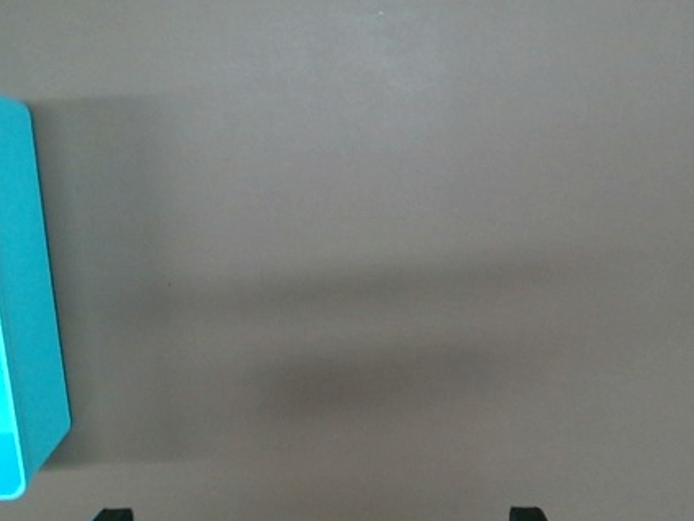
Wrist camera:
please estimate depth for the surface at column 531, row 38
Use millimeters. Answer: 519 mm from the camera.
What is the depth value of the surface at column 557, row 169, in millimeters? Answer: Estimated at 537 mm.
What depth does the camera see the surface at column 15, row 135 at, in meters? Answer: 0.512 m.
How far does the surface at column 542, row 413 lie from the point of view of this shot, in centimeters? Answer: Around 57.9 cm.
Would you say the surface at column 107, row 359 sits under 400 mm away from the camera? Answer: No.
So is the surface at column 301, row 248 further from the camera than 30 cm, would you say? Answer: Yes.
